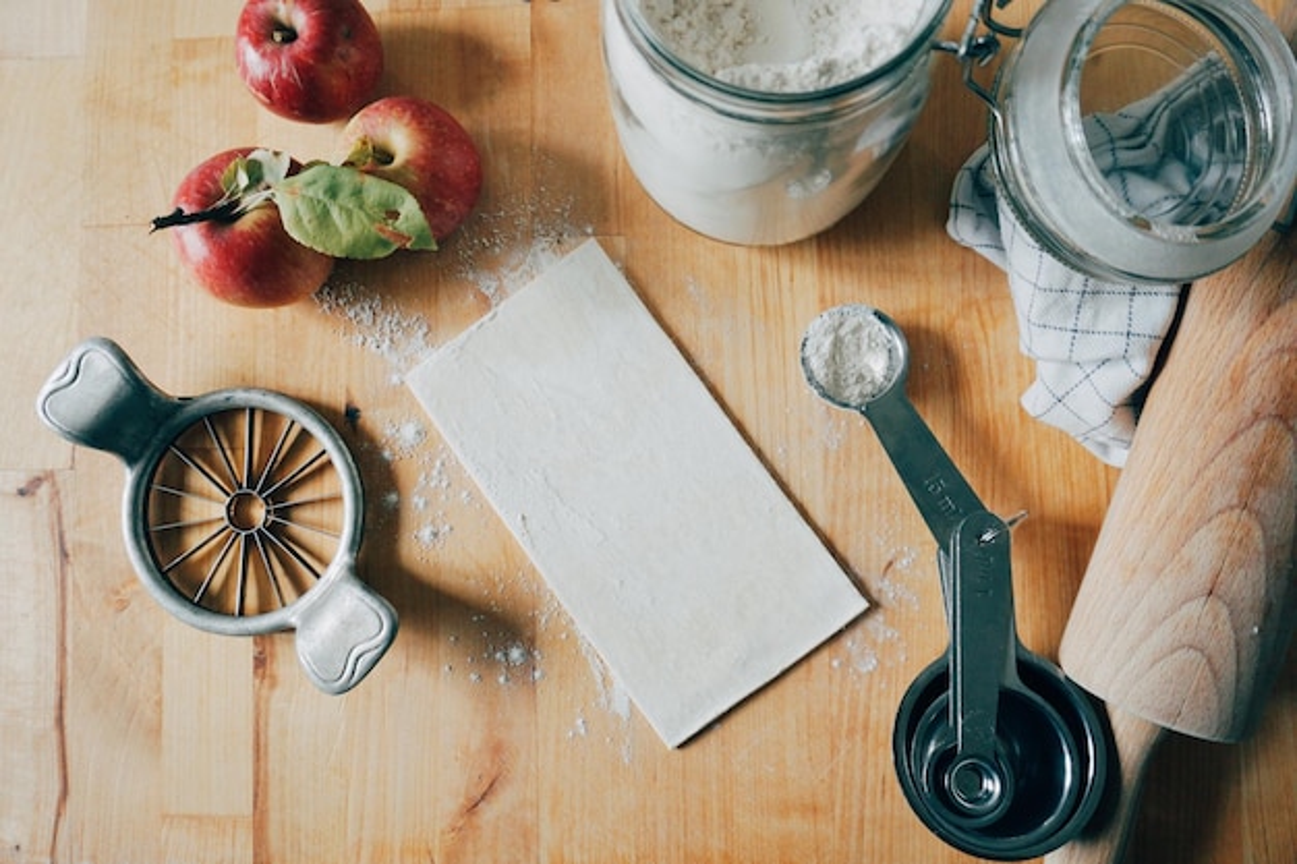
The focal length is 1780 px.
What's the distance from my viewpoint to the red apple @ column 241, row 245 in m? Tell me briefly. Approximately 0.777 m.
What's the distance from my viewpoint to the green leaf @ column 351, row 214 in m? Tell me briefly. Approximately 0.759 m.
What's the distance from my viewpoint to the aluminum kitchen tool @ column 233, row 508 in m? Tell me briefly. Approximately 0.823 m.
